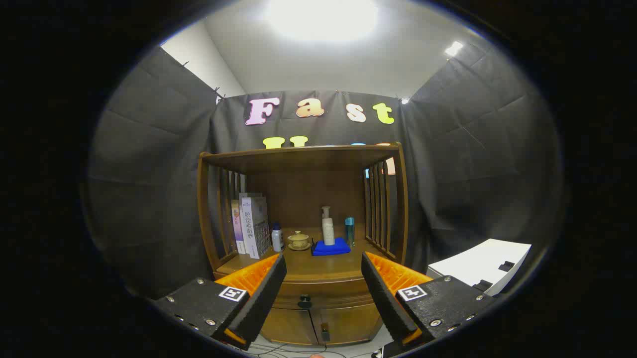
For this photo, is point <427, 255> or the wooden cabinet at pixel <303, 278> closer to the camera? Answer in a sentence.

Of the wooden cabinet at pixel <303, 278> and point <427, 255>, the one nearer the lens is the wooden cabinet at pixel <303, 278>.

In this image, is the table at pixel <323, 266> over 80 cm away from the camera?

no

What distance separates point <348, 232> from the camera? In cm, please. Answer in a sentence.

Point <348, 232> has a depth from the camera of 60.6 cm.

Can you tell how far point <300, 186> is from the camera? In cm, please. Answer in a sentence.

From the lens, point <300, 186> is about 71.0 cm away.

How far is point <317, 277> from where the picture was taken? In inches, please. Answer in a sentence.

Point <317, 277> is at a depth of 14.4 in.

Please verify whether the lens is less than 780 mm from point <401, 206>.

yes

